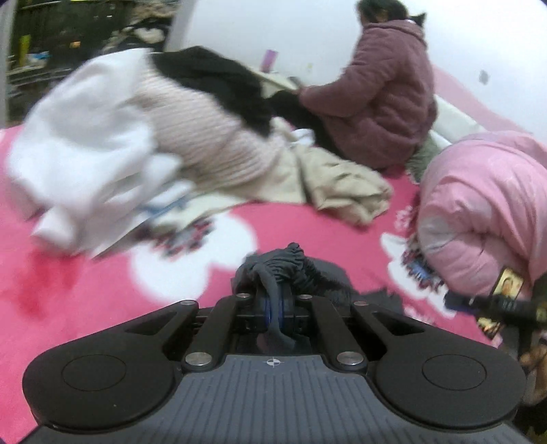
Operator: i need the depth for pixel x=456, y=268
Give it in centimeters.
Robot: 42.4 centimeters.
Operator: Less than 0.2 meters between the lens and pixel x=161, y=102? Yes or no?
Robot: No.
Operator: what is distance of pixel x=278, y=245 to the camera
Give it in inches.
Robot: 15.1 inches.
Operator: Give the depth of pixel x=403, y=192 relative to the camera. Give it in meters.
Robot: 0.799 meters.
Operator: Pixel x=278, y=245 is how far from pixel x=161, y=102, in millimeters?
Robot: 269 millimeters.
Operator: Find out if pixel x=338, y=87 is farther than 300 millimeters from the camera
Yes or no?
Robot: Yes.
